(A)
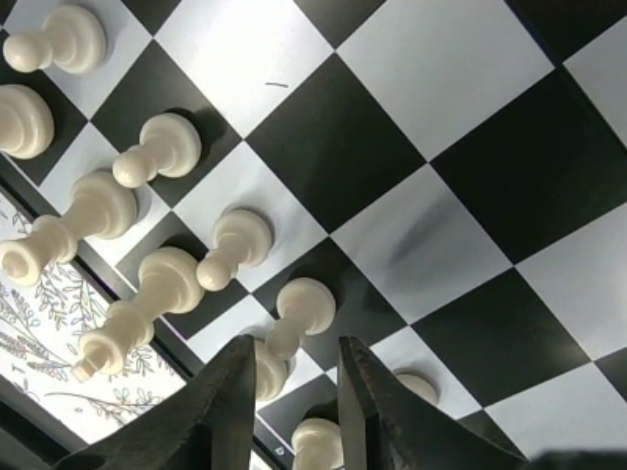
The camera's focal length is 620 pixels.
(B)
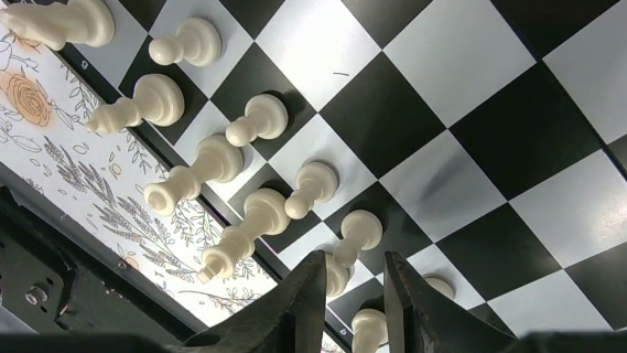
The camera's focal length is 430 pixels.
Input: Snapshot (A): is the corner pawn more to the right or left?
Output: Left
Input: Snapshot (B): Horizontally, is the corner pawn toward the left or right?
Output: Left
